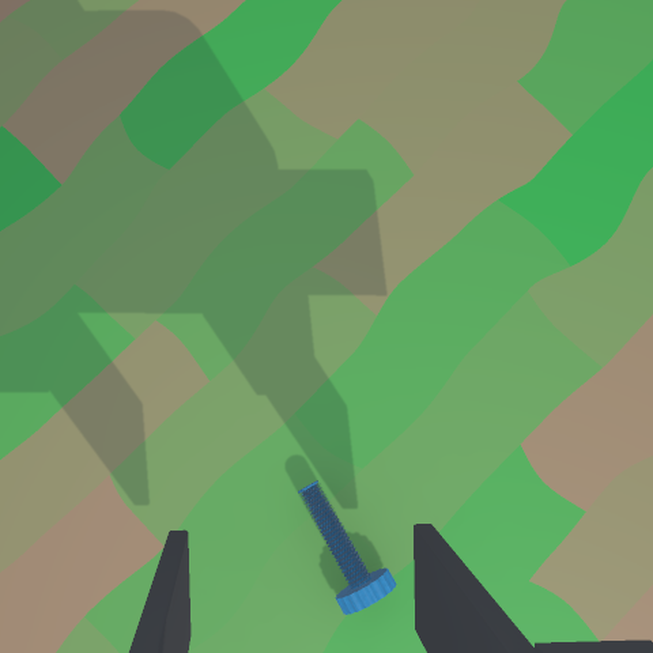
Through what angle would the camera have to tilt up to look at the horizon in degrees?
79°
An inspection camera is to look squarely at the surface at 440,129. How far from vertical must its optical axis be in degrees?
0°
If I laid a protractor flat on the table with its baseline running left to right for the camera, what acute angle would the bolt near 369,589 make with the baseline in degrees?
60°
